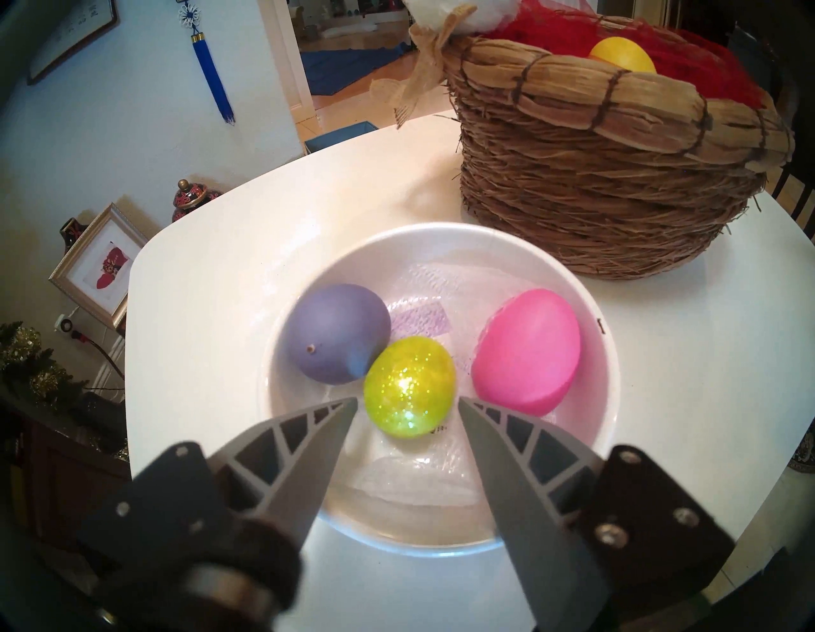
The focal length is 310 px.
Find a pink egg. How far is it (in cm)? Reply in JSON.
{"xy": [527, 354], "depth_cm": 11.2}
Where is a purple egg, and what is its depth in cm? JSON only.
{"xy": [338, 330], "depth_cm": 11.8}
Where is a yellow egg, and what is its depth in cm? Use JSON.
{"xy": [618, 51], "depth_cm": 12.0}
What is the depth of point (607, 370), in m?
0.11
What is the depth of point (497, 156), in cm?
16.2
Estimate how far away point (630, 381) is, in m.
0.15
